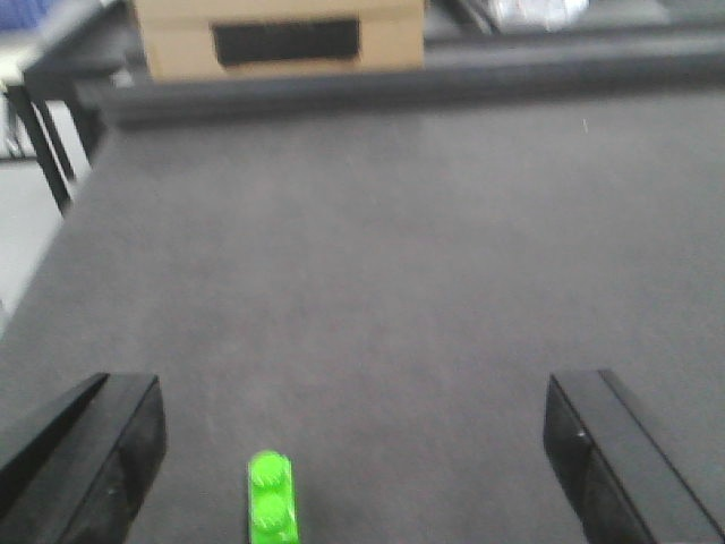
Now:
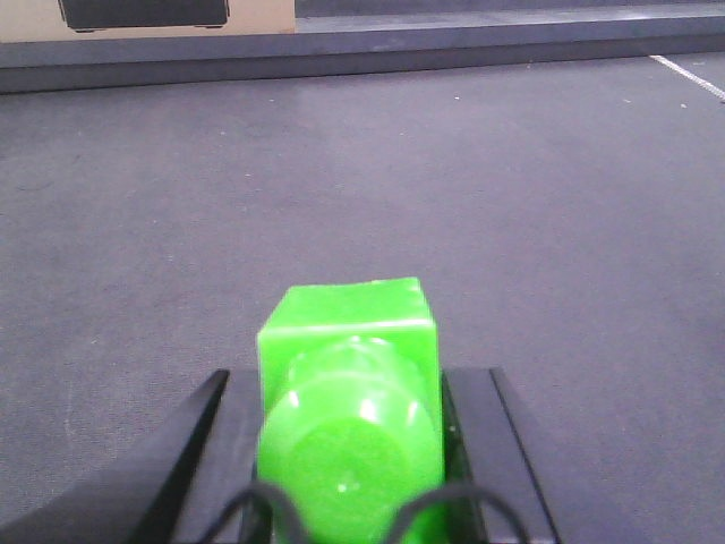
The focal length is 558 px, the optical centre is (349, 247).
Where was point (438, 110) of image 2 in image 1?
[565, 138]
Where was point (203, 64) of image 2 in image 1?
[334, 95]
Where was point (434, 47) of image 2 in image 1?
[562, 74]
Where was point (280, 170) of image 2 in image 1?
[403, 196]
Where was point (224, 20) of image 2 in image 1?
[355, 55]
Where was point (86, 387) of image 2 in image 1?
[228, 386]
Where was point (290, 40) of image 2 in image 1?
[416, 71]
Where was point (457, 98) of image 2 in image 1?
[585, 125]
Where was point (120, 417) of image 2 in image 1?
[256, 417]
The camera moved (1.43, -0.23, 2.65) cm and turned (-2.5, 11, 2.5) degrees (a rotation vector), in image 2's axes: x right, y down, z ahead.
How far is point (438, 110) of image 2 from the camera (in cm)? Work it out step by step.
In image 1: (565, 138)
Lens distortion: small
With the camera's turn undone = (565, 138) rotated by (2.5, -11, -2.5) degrees = (445, 112)
Disparity in x = 445 - 438 = 7 px, too small to triangulate
Depth by eye ≈ 94.2 cm
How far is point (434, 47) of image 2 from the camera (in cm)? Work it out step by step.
In image 1: (562, 74)
Lens distortion: small
With the camera's turn undone = (562, 74) rotated by (2.5, -11, -2.5) degrees = (441, 50)
Disparity in x = 441 - 434 = 7 px, too small to triangulate
Depth by eye ≈ 104.5 cm
